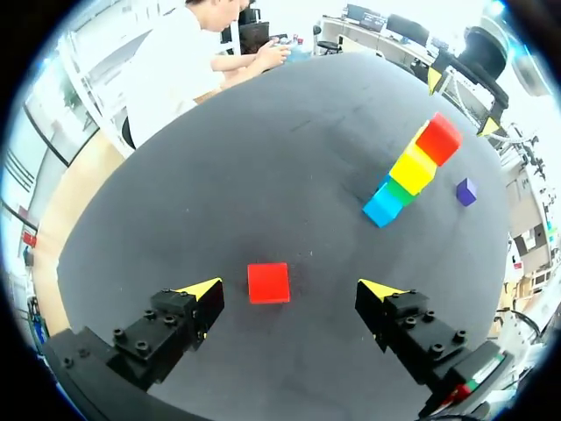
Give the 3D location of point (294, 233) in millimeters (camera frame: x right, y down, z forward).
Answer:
(5, 19, 178)

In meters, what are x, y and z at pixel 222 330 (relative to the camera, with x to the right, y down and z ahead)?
(-0.061, 0.106, 0.137)

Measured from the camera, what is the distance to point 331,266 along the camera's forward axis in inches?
6.60

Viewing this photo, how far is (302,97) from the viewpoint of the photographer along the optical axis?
271 mm

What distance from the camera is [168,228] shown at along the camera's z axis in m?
0.17

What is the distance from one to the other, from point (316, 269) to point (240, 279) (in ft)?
0.23

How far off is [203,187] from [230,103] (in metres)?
0.17

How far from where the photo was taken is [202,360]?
121mm

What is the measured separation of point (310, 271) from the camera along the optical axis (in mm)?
165

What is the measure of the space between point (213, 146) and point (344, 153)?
6.80 inches

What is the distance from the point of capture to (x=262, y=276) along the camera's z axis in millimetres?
134

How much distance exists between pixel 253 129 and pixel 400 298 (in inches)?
9.78

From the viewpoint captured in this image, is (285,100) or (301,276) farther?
(285,100)

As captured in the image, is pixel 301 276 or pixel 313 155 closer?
pixel 301 276

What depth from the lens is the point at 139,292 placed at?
0.456ft

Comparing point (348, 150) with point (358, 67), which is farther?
point (358, 67)

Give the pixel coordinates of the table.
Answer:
(264,174)

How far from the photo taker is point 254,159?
0.694 feet
